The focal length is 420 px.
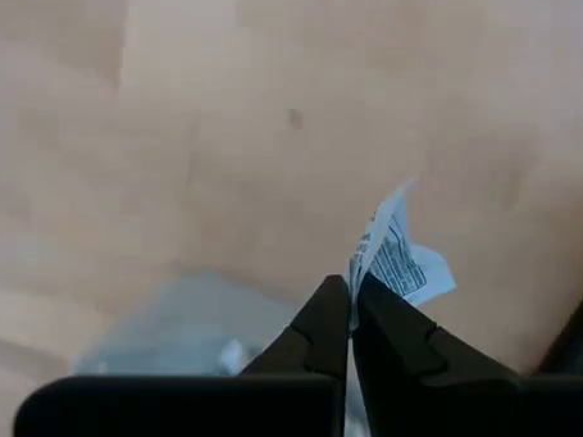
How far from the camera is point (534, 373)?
0.261 metres

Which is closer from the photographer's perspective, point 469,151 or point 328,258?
point 469,151

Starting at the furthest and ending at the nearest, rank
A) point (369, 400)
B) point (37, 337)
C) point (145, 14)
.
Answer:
point (37, 337), point (145, 14), point (369, 400)

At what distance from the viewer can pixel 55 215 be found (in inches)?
9.48

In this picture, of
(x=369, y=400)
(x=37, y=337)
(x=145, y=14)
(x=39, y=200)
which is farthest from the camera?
(x=37, y=337)

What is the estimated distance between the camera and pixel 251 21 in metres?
0.196

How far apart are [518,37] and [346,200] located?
113 millimetres

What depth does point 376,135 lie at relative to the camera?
0.694 feet

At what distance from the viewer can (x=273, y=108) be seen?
0.210 m

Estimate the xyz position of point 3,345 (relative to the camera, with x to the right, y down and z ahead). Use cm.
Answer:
(-19.1, 8.4, 27.9)

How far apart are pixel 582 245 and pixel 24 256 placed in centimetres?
32.5

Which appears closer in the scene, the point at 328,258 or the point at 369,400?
the point at 369,400

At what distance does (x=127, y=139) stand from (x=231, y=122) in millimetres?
57

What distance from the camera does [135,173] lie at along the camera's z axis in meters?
0.228

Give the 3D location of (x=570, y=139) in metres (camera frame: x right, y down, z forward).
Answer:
(0.143, -0.041, 0.205)

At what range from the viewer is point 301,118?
21.1 centimetres

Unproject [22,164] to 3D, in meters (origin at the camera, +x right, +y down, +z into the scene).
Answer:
(-0.147, -0.030, 0.231)

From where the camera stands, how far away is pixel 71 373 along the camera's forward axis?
283 millimetres

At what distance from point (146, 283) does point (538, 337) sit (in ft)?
0.799

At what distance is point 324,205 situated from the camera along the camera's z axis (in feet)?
0.746

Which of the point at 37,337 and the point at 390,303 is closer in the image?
the point at 390,303

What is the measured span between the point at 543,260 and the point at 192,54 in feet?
0.725

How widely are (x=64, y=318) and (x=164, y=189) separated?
4.53 inches
